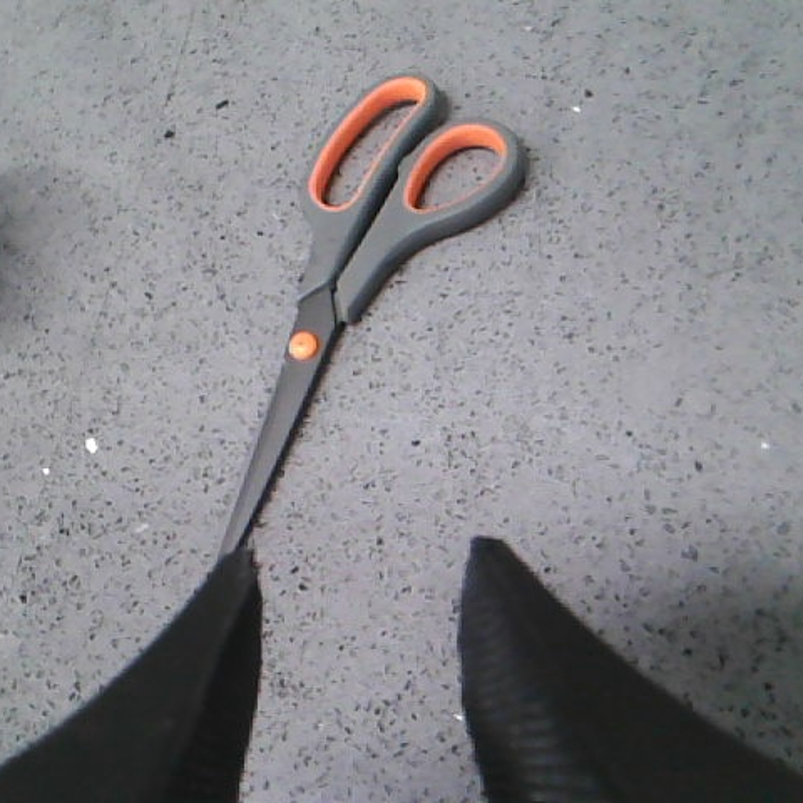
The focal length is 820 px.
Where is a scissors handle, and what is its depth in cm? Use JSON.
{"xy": [404, 226], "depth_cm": 29.4}
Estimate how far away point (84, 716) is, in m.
0.07
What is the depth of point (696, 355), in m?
0.26
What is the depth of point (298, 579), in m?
0.26
